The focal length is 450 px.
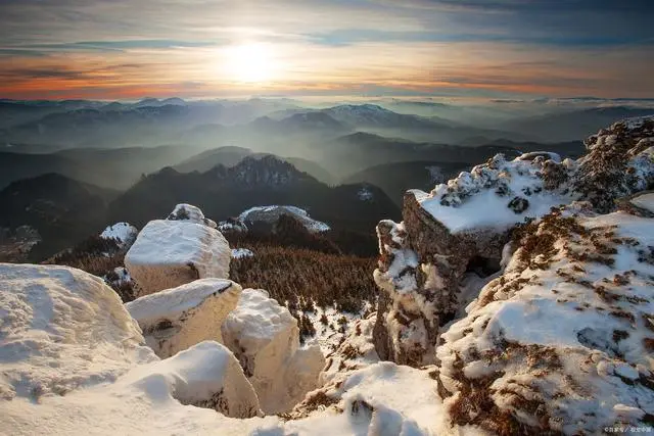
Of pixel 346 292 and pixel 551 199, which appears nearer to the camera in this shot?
pixel 551 199

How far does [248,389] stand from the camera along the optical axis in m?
9.80

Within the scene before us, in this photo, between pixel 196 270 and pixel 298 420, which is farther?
pixel 196 270

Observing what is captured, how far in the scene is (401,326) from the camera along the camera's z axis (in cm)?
1226

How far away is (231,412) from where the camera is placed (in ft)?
29.0

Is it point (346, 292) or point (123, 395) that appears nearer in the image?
point (123, 395)

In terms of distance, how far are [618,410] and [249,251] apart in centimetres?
3804

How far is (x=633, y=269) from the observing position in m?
7.62

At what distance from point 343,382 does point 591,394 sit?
170 inches

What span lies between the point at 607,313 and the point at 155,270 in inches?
565

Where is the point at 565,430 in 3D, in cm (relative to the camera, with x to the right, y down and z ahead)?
(275, 245, 515)

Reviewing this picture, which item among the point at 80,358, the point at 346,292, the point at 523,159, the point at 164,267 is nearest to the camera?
the point at 80,358

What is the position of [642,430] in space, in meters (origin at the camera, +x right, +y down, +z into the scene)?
(3.41, 2.30, 4.83)

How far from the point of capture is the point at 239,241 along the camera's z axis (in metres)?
51.4

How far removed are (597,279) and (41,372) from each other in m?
9.09

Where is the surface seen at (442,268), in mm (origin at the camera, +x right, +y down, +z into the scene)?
(2882, 1244, 11102)

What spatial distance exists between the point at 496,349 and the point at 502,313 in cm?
63

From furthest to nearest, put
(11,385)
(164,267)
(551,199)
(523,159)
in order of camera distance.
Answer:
(164,267) > (523,159) > (551,199) > (11,385)

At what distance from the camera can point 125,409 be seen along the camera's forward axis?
6.61 meters

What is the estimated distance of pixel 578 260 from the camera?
8148mm

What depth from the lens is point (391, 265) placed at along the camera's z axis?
1329cm

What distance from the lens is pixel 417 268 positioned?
12.2m

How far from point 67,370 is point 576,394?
743 cm
